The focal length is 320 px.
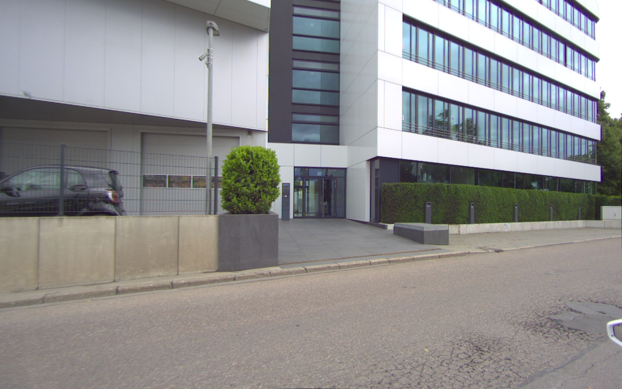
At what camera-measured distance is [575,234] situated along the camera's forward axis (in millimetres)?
15320

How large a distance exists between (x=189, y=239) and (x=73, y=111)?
1078 centimetres

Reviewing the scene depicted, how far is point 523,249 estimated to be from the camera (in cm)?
1029

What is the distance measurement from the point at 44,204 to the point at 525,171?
25.9 metres

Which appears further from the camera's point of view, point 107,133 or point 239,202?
point 107,133

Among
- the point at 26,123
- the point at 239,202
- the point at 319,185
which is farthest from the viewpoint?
the point at 319,185

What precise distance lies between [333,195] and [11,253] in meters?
16.7

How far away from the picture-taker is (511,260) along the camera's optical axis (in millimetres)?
8312

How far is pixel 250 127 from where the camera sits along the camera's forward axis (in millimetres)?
13922

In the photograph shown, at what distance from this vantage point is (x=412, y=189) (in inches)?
578

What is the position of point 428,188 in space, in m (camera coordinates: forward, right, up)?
(14.81, 5.34, 0.37)

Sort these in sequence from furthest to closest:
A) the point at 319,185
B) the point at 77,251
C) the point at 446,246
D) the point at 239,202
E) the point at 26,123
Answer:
1. the point at 319,185
2. the point at 26,123
3. the point at 446,246
4. the point at 239,202
5. the point at 77,251

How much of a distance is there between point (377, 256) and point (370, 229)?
5710mm

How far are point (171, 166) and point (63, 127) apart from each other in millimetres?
4364

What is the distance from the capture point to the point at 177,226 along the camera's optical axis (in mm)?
5901

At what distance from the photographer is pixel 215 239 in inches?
244

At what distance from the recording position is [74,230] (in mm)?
5087

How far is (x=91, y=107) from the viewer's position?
13.0m

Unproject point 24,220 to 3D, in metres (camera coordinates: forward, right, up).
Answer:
(4.78, -4.34, -0.35)

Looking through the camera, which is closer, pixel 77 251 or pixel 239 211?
pixel 77 251

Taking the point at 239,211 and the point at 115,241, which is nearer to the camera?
the point at 115,241

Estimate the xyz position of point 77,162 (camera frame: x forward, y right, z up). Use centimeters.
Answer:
(1300, -961, 134)

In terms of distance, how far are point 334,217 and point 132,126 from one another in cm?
1130
